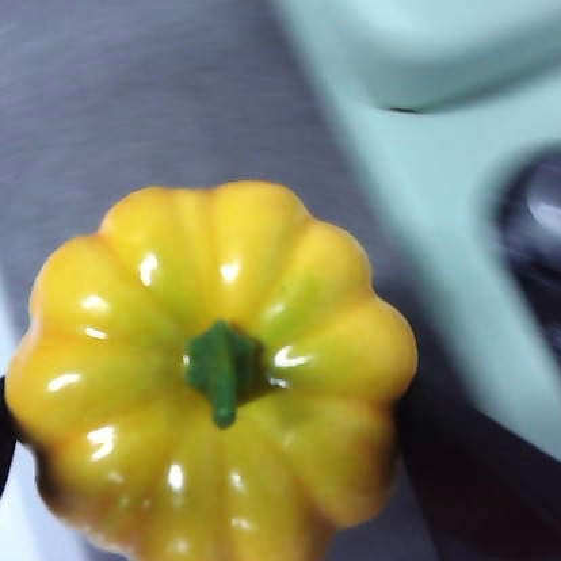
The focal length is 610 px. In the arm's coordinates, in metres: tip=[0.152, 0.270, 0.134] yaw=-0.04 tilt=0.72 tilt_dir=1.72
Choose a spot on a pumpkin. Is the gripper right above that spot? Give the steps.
Pumpkin: at (214, 377)
Going straight down, the gripper lands at: (210, 392)
Gap right in the image ≈ 0.004 m
Gap up in the image ≈ 0.000 m
Image right, in the arm's axes = (cos(yaw), sin(yaw)) = (cos(-0.04), sin(-0.04)) = (0.999, -0.040)
Image up, in the arm's axes = (-sin(yaw), cos(yaw)) = (0.040, 0.999)
Move = gap right · image right + gap up · image up = 0.004 · (0.999, -0.040) + 0.000 · (0.040, 0.999) = (0.004, 0.000) m
Goal = tip + move = (0.152, 0.270) + (0.004, 0.000) = (0.156, 0.270) m
Distance to move = √(0.004² + 0.000²) = 0.004 m
Lined up (within 0.02 m)? 0.004 < 0.02, so yes
